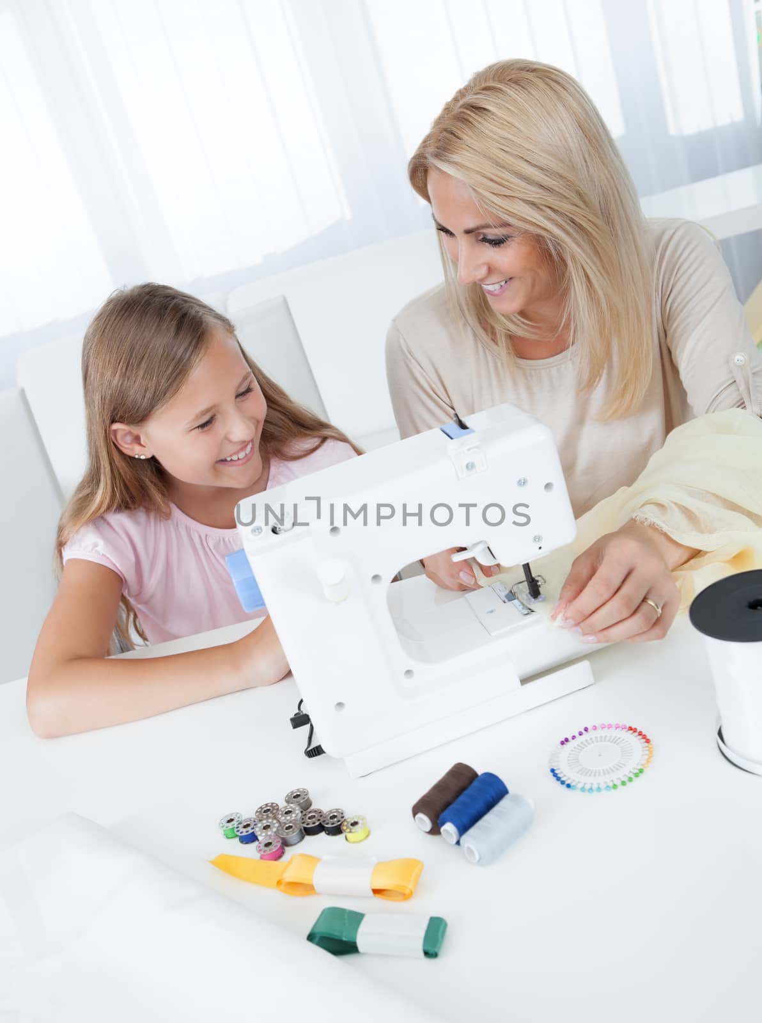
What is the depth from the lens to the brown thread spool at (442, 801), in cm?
87.8
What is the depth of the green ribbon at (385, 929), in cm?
76.3
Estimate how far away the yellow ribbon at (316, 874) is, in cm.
84.9
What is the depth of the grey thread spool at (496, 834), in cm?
82.3
